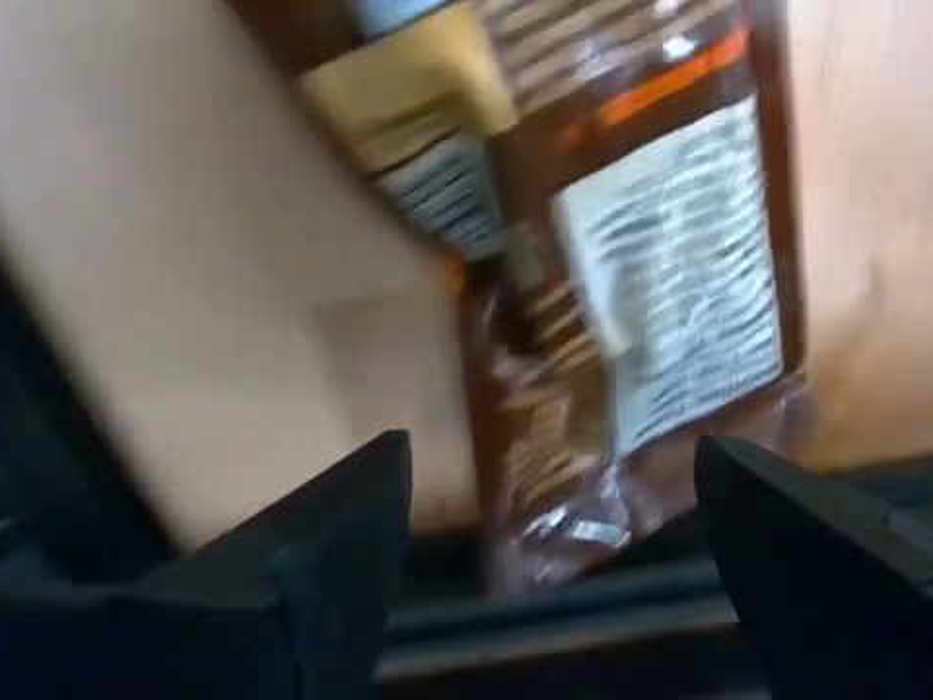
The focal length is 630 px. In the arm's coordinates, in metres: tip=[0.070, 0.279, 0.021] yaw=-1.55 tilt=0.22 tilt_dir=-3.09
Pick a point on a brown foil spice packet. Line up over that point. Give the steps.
Brown foil spice packet: pixel (634, 350)
Going straight down, the gripper lands at: (563, 424)
Error right in the picture ≈ 0.011 m
Error up in the picture ≈ 0.016 m
Picture right, in the arm's axes = (cos(yaw), sin(yaw)) = (cos(-1.55), sin(-1.55)) = (0.021, -1.000)
Picture up, in the arm's axes = (-sin(yaw), cos(yaw)) = (1.000, 0.021)
Move = error right · picture right + error up · picture up = 0.011 · (0.021, -1.000) + 0.016 · (1.000, 0.021) = (0.016, -0.011) m
Goal = tip + move = (0.070, 0.279) + (0.016, -0.011) = (0.086, 0.268) m
Length of the move = √(0.016² + (-0.011)²) = 0.019 m
Already lined up (within 0.02 m)? 0.019 < 0.02, so yes
